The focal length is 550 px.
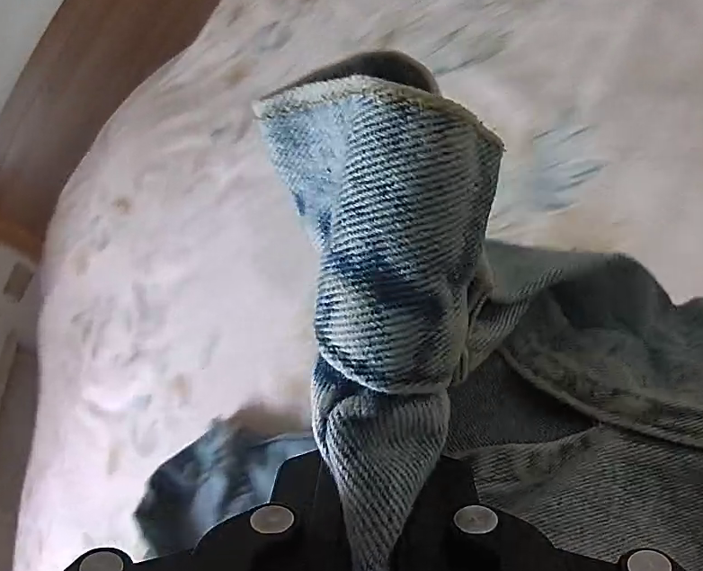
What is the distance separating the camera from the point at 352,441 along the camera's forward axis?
0.288ft

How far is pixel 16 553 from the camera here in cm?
95.1

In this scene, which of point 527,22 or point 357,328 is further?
point 527,22

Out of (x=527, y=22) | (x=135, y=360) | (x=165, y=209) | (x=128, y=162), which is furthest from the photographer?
(x=128, y=162)

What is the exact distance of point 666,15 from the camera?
0.307m

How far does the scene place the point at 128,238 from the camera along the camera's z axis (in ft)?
3.569

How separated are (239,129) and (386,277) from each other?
910 mm

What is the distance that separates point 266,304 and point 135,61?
50.17 inches

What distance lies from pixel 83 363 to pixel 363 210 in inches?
45.62

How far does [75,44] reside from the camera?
1410 millimetres

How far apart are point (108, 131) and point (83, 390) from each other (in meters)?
0.757

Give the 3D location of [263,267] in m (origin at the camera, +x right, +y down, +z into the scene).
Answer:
(-0.095, -0.019, 0.599)

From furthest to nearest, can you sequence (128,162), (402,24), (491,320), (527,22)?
(128,162), (402,24), (527,22), (491,320)

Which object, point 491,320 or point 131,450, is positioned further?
point 131,450

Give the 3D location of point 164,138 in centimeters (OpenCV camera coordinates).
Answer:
(-40.2, -31.1, 111.8)

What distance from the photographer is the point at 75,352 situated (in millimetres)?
1152

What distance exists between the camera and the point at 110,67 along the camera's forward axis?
4.824 feet

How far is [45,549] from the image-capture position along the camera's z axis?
2.710 feet

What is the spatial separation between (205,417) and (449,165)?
52.7cm

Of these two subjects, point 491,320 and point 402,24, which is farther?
point 402,24

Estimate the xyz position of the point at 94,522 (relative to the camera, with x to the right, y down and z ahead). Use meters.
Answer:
(-0.371, 0.342, 0.690)

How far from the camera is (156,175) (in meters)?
1.088

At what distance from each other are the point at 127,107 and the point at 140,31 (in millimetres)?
259
